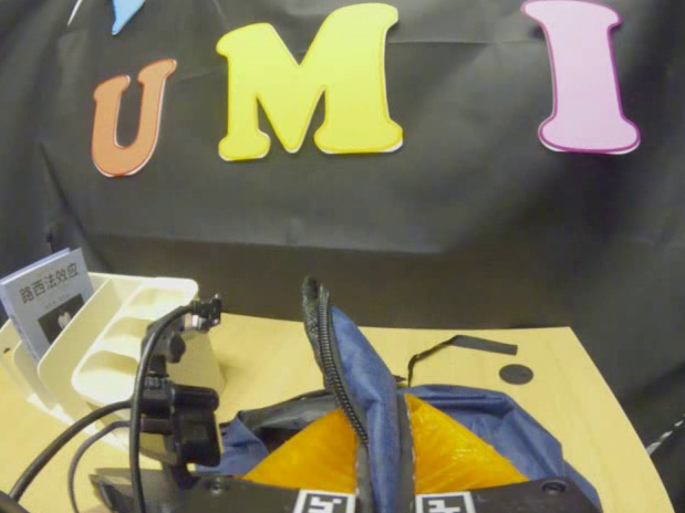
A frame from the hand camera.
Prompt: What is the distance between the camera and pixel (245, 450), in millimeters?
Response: The camera is 366 millimeters from pixel (245, 450).

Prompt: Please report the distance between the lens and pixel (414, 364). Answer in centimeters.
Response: About 56 centimeters.

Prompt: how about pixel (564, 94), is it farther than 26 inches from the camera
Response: no

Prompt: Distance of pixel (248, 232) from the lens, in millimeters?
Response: Maybe 675 millimeters.

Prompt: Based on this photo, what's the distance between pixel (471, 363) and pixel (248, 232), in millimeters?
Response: Best guess: 481 millimeters.

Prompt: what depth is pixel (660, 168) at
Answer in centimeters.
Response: About 39 centimeters.

